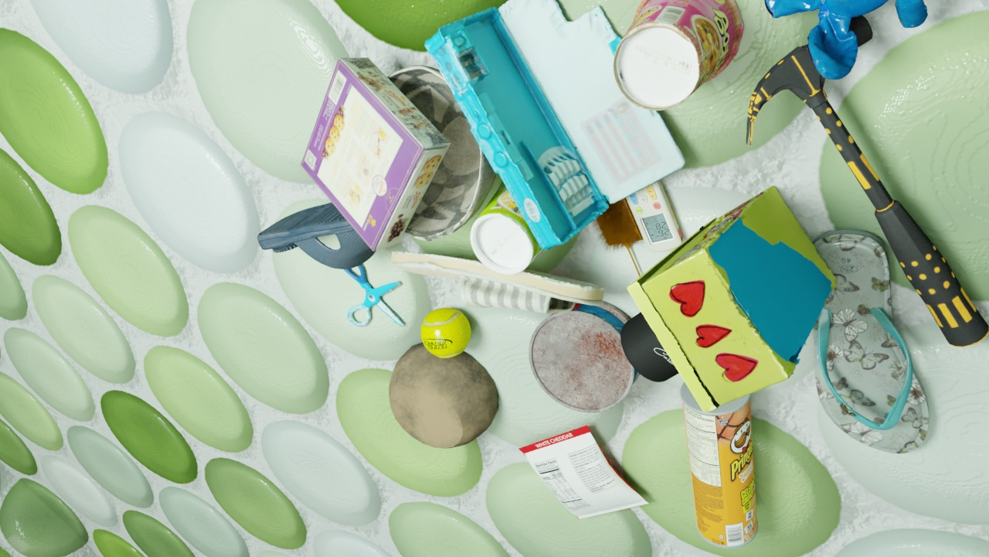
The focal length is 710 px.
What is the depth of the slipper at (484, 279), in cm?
82.2
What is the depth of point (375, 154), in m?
0.727
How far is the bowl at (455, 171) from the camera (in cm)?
76.4
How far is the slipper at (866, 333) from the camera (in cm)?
70.5
